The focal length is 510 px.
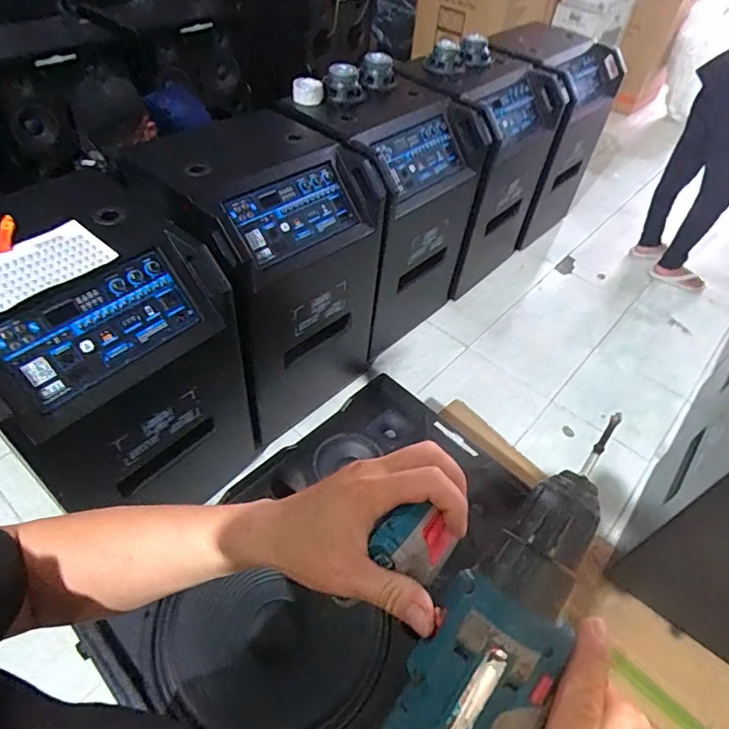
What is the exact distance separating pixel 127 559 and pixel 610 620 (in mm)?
1586

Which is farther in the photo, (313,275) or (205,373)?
(313,275)

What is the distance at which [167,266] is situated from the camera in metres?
1.135

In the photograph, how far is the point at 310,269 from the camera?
1408 millimetres

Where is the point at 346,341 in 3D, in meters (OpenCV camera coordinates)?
(-0.061, -0.080, 1.729)

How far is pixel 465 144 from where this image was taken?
1763mm

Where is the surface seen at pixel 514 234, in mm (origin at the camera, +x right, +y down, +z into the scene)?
(705, -613, 2389)

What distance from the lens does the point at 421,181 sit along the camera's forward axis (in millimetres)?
1705

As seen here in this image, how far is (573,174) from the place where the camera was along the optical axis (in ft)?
8.307

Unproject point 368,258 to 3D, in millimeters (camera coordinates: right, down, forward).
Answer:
(12, -330, 1576)

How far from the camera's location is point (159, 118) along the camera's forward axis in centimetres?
148.9

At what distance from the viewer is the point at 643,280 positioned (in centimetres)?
257.9

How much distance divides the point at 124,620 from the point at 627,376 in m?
1.947

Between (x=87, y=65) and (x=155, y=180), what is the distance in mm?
652

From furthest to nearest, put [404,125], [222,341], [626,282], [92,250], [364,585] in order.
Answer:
[626,282] > [404,125] > [222,341] > [92,250] > [364,585]

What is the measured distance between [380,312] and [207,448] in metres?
0.845

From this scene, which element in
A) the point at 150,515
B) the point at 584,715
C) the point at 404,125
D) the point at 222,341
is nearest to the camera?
the point at 584,715

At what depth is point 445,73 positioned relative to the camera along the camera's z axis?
192.9 centimetres

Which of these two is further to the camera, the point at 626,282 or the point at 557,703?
the point at 626,282

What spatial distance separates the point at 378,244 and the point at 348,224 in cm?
13.7

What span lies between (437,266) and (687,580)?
4.206 ft

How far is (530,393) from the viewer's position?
78.78 inches

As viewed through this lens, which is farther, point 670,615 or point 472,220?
point 472,220
